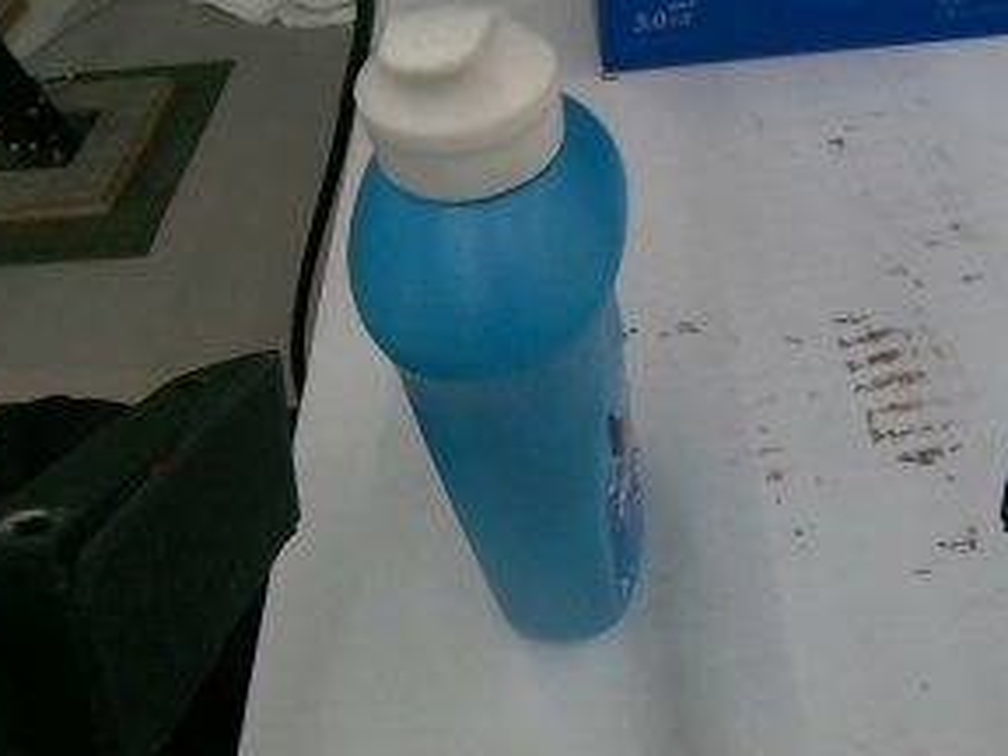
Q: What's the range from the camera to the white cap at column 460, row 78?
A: 10.9 centimeters.
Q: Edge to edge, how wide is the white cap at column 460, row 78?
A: 3.0 centimeters.
